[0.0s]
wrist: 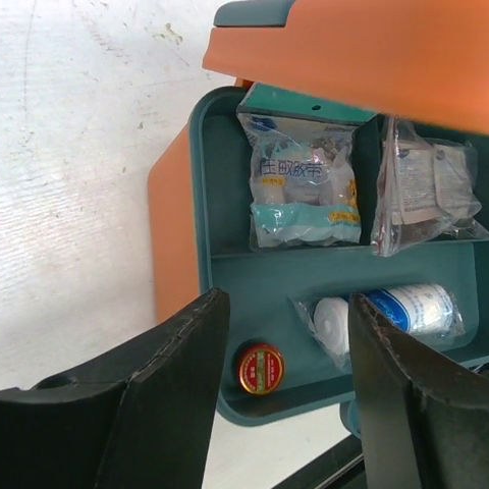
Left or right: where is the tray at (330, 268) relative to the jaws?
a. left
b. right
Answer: b.
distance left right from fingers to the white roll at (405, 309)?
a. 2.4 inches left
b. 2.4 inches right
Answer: b.
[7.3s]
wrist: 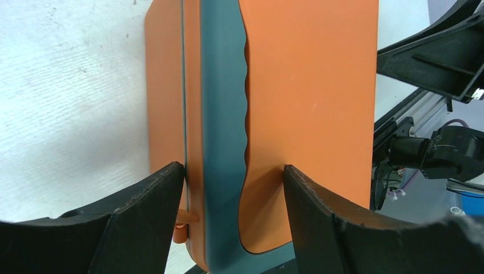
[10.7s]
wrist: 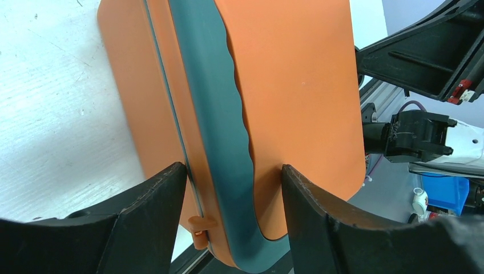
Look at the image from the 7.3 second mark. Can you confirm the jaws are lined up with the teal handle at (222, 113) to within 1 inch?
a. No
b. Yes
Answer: a.
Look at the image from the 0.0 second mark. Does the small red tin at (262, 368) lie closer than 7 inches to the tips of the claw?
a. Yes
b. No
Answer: a.
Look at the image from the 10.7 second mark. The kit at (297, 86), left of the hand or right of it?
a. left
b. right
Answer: b.
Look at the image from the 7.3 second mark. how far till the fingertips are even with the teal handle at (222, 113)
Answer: 0.3 inches
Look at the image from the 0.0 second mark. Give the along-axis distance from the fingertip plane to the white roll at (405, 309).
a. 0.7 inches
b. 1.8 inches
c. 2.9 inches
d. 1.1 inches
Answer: b.
